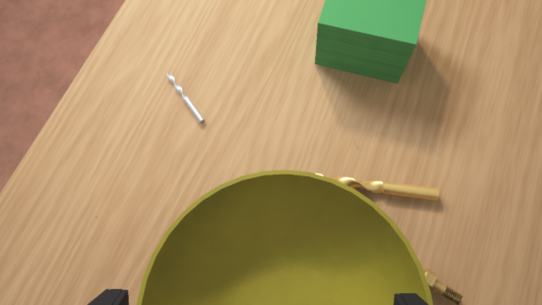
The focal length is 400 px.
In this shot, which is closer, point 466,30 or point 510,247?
point 510,247

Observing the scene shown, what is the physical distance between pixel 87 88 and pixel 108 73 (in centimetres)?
2.3

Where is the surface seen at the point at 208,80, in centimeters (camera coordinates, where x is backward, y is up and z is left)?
(-35.3, 6.4, 5.6)

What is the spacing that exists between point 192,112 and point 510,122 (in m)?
0.263

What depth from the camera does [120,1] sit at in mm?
1327

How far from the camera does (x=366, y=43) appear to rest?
30.4 centimetres

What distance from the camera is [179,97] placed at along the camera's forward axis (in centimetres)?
34.9

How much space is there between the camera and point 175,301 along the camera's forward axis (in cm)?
26.8

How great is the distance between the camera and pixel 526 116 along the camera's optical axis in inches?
12.70

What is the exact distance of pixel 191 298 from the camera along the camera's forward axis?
27.5 centimetres

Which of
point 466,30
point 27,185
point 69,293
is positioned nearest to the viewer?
point 69,293

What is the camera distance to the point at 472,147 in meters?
0.316

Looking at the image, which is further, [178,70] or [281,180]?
[178,70]

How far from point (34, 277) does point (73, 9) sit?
127.0 centimetres

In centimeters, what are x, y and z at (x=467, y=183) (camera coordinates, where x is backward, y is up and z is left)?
(-30.7, -2.4, -15.2)

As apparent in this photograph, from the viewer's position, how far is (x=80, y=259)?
0.305 metres

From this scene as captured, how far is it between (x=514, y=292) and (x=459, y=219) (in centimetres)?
5.9
